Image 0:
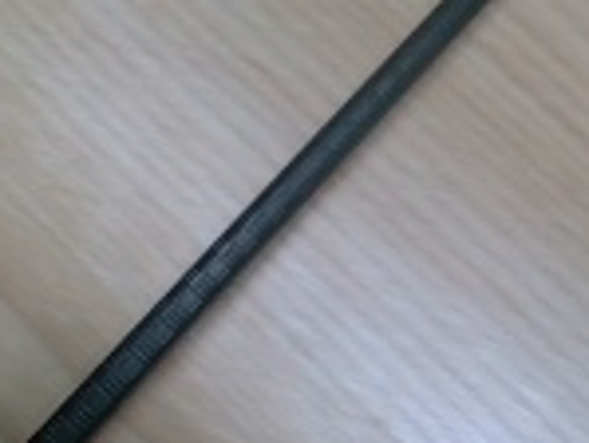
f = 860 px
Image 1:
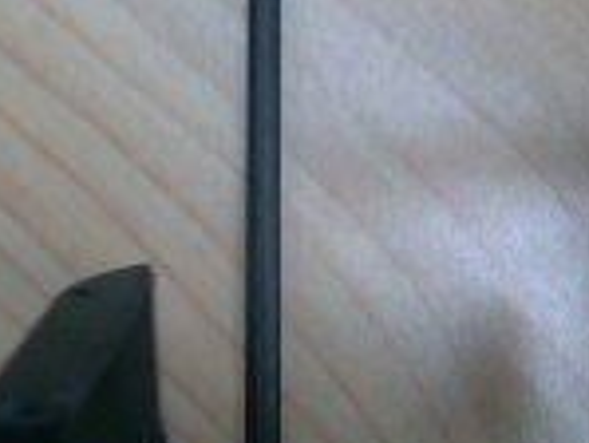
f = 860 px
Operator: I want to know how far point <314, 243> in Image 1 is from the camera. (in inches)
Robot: It's 5.1 inches away.
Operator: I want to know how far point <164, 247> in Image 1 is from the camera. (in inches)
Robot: The depth is 5.0 inches.
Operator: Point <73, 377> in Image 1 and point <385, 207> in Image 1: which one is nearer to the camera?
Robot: That's point <73, 377> in Image 1.
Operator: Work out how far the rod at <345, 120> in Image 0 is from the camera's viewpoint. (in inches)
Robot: Looks like 4.4 inches.
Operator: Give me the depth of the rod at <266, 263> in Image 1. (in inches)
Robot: 5.0 inches, roughly.
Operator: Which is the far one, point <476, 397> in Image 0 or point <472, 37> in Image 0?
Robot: I'd go with point <472, 37> in Image 0.
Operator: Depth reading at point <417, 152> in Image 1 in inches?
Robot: Approximately 5.1 inches.
